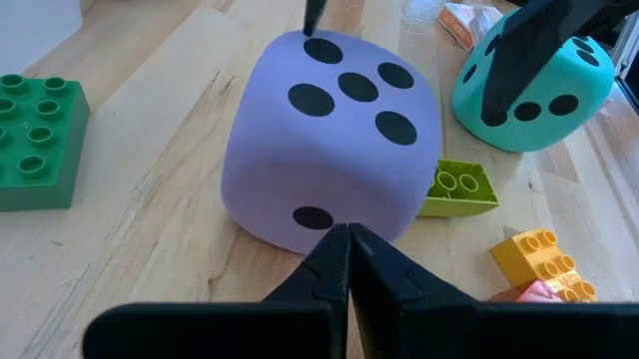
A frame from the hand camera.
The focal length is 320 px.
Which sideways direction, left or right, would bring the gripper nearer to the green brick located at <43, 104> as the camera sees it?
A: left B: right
A: left
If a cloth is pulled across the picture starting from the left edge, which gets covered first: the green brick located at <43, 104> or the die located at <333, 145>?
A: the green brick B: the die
A: the green brick
